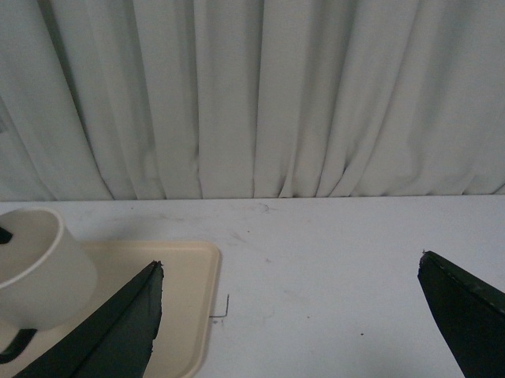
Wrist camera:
Q: If a curtain were drawn across the photo starting from the left edge, would the mug be hidden before the centre is?
A: yes
Q: If the camera were rotated 180 degrees about its viewing axis, would the mug appear to the left of the gripper?
A: no
